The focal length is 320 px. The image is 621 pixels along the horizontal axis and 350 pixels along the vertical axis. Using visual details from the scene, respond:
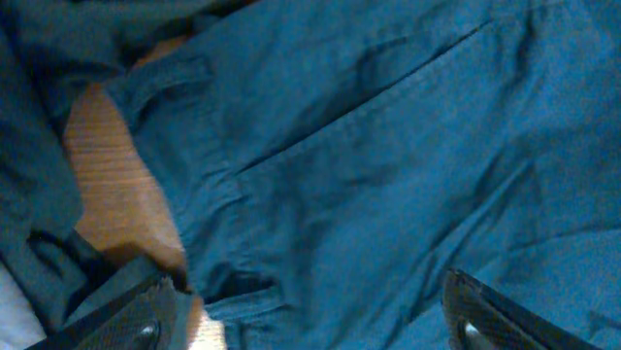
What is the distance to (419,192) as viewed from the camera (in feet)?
0.692

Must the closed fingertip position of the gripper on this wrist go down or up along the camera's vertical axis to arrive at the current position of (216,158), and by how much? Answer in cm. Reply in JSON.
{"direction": "up", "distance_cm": 4.5}

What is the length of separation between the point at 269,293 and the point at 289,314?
0.021 metres

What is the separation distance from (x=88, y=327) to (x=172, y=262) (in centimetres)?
17.2

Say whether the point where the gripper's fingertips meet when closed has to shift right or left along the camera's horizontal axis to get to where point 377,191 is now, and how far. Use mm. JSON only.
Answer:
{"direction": "right", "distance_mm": 45}

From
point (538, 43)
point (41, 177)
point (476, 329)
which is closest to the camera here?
point (476, 329)

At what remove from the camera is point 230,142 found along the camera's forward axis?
207 millimetres

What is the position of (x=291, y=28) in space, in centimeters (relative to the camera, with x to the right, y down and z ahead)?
(-1.3, -9.4, 20.1)

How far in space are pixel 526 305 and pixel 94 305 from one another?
0.942ft

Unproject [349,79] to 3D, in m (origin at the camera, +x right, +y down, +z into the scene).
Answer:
(0.025, -0.064, 0.210)

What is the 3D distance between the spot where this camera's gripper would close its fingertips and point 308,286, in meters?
0.130

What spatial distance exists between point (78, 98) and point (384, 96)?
20.8 centimetres

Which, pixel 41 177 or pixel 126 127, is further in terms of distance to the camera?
pixel 126 127

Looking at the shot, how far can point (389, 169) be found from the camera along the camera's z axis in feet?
0.689

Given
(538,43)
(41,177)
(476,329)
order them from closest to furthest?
1. (476,329)
2. (41,177)
3. (538,43)

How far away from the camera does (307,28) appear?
7.96 inches

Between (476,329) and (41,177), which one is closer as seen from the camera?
(476,329)

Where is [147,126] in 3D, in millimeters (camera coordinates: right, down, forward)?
(-107, -32, 203)

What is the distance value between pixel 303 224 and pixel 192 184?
78mm

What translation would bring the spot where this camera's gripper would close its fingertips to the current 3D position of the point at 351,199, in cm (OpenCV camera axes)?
(2.8, -1.7, 11.7)

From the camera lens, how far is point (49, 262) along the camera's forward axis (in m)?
0.189

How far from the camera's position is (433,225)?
214 mm

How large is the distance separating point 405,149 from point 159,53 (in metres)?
0.175

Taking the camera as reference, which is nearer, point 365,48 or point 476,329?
point 476,329

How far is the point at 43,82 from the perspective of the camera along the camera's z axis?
0.575ft

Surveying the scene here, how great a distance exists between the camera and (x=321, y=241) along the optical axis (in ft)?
0.703

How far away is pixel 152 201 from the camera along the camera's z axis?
0.219m
